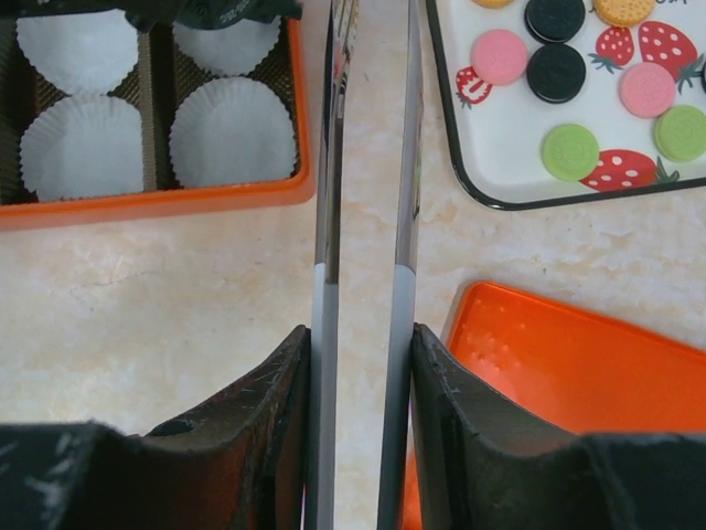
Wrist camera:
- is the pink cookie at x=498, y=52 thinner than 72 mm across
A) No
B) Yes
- B)
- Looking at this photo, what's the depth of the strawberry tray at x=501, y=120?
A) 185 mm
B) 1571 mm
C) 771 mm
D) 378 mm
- D)
